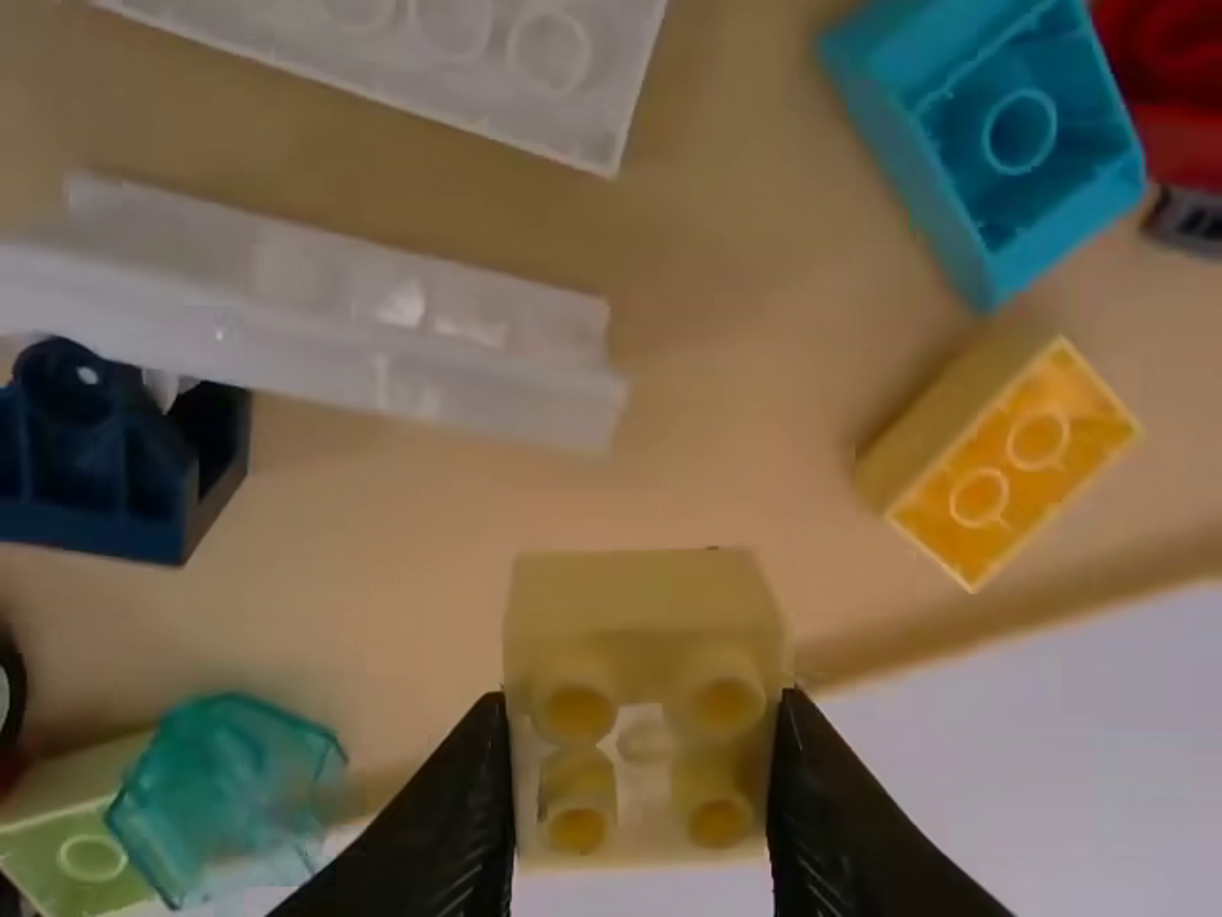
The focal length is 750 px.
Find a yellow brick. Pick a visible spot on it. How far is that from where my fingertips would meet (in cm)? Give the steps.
Where the fingertips would meet: at (631, 736), depth ≈ 9.5 cm
Yellow brick: at (1012, 461), depth ≈ 15.3 cm
Ahead = object depth − fingertip depth = 15.3 − 9.5 = 5.8 cm
Right of the fingertips ≈ 7.9 cm
Down from the fingertips ≈ -3.5 cm
Straight-line distance = √(ahead² + right² + down²) = √(5.8² + 7.9² + (-3.5)²) = 10.4 cm
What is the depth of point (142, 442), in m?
0.12
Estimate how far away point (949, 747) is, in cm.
21.2
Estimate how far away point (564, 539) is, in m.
0.17
